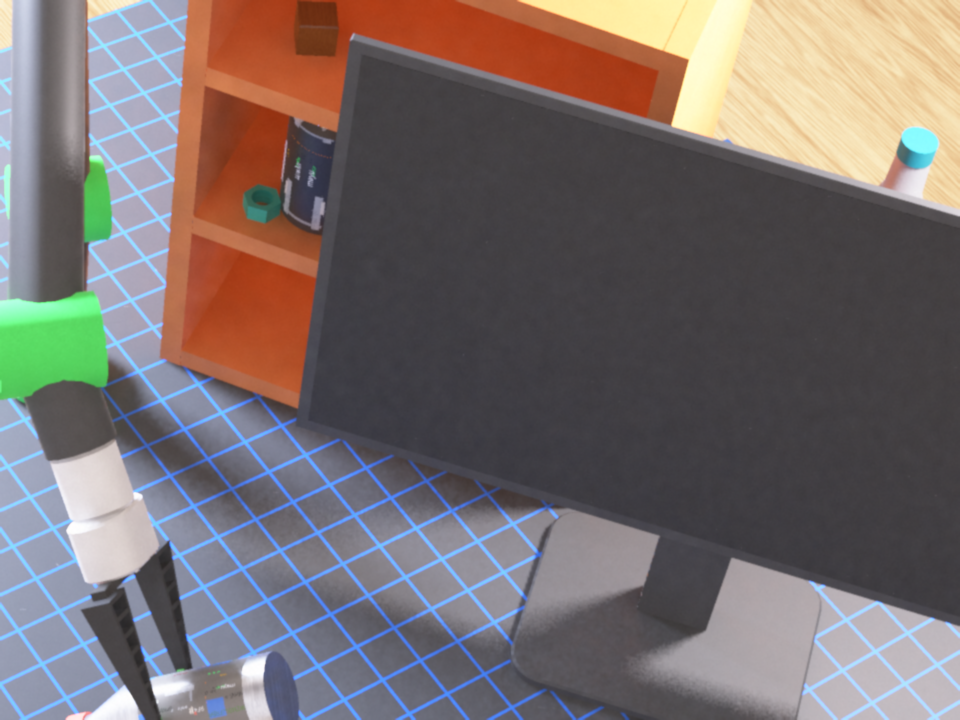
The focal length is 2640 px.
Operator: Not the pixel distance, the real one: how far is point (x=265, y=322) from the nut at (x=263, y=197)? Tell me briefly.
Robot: It's about 16 cm.
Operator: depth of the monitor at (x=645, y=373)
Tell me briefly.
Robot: I'd say 181 cm.
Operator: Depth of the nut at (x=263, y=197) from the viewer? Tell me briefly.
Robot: 202 cm, roughly.
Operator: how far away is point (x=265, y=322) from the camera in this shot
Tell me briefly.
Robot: It's about 215 cm away.
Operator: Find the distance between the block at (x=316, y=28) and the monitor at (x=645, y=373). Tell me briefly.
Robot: Somewhere around 35 cm.
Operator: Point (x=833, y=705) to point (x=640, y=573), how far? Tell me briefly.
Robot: I'd say 18 cm.
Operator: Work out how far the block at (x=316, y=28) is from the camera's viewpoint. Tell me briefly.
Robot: It's roughly 189 cm from the lens.
